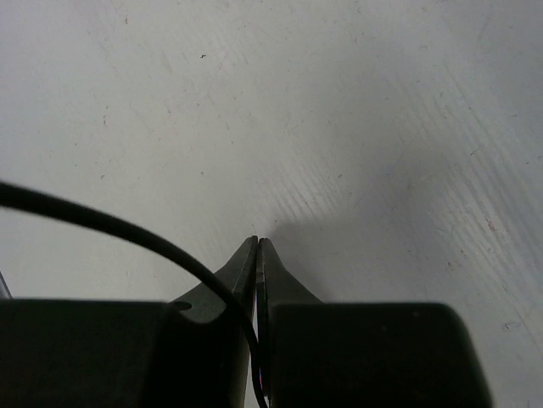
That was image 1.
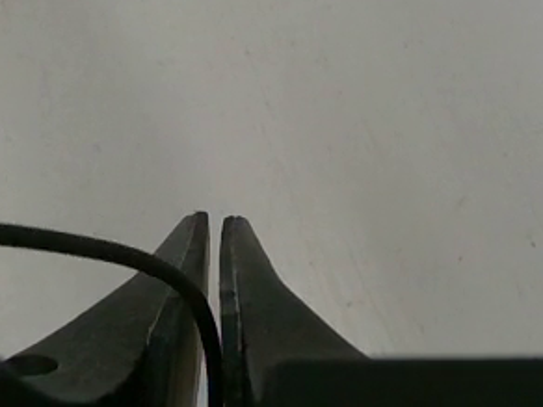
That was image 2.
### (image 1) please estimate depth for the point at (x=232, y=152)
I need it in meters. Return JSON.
{"result_m": 0.165}

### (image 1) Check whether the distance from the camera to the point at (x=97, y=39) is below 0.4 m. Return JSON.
{"result": true}

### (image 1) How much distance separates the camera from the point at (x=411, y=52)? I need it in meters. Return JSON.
{"result_m": 0.131}

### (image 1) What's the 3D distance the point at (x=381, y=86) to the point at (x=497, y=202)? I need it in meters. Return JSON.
{"result_m": 0.064}

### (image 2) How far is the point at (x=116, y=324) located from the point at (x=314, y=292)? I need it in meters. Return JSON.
{"result_m": 0.247}

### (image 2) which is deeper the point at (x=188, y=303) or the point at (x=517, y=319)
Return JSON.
{"result": "point at (x=517, y=319)"}

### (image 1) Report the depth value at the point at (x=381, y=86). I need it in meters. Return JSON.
{"result_m": 0.136}

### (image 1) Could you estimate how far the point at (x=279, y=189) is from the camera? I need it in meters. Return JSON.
{"result_m": 0.158}

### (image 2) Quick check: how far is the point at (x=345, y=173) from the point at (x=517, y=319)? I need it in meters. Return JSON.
{"result_m": 0.100}

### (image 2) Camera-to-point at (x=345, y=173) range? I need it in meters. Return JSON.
{"result_m": 0.344}

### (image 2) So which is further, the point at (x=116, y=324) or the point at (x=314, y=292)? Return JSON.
{"result": "point at (x=314, y=292)"}

